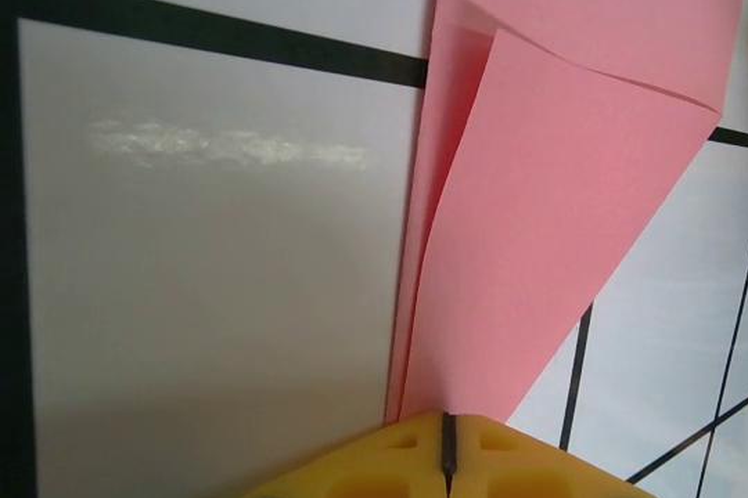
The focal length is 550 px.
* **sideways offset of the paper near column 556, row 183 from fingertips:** Right: 20 millimeters
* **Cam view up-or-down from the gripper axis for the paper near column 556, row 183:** Up
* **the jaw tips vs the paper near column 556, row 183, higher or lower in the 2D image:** Lower
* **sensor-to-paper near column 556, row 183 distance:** 103 millimeters
